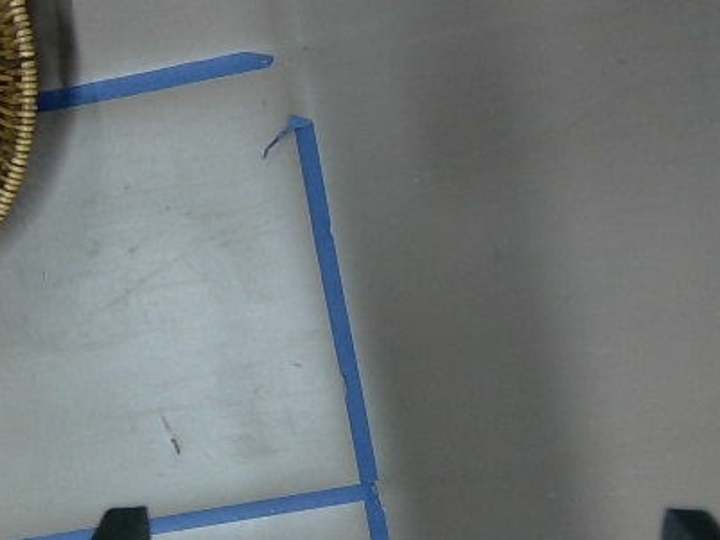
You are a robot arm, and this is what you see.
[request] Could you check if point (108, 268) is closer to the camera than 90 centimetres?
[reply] yes
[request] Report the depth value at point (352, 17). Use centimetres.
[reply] 40.5 centimetres
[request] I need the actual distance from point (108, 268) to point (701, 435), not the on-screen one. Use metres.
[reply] 0.325 metres
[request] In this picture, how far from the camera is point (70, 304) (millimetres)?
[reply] 430 millimetres
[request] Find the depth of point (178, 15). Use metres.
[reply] 0.403 metres
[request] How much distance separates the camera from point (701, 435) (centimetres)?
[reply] 45.4 centimetres
